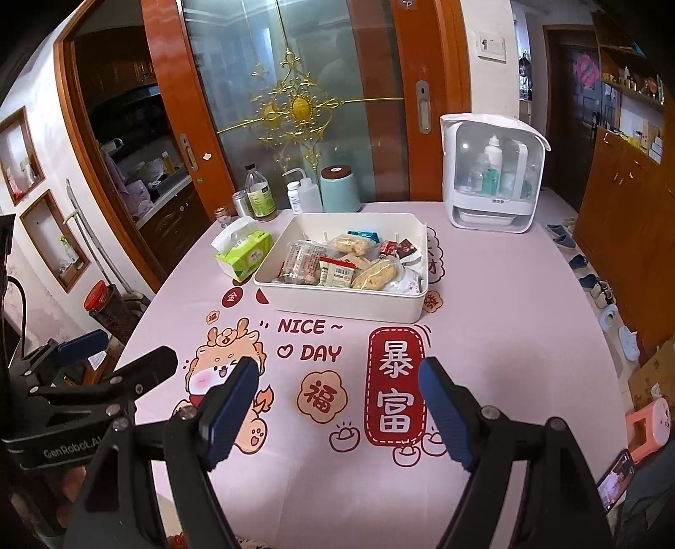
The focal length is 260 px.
**Question:** Of the white rectangular bin at pixel (338, 302) and the spot at pixel (203, 203), which sits deeper in the scene?
(A) the white rectangular bin at pixel (338, 302)
(B) the spot at pixel (203, 203)
**Answer:** (B)

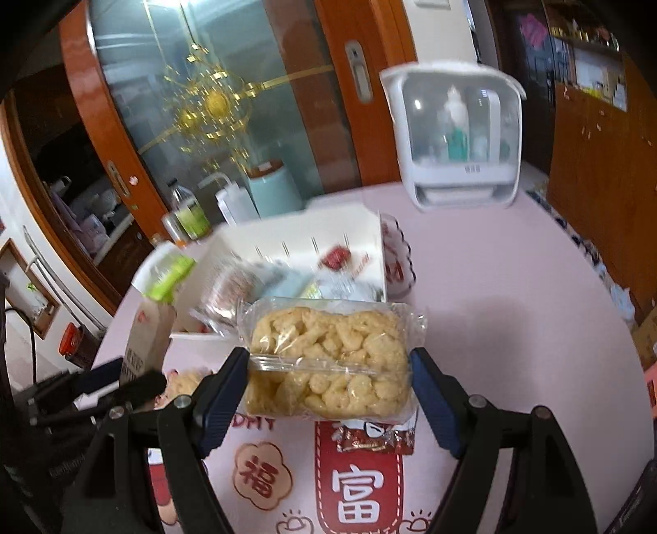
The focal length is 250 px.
**Question:** Of the spot at pixel (197, 375) and the spot at pixel (373, 360), which sits deeper in the scene?
(A) the spot at pixel (373, 360)
(B) the spot at pixel (197, 375)
**Answer:** (B)

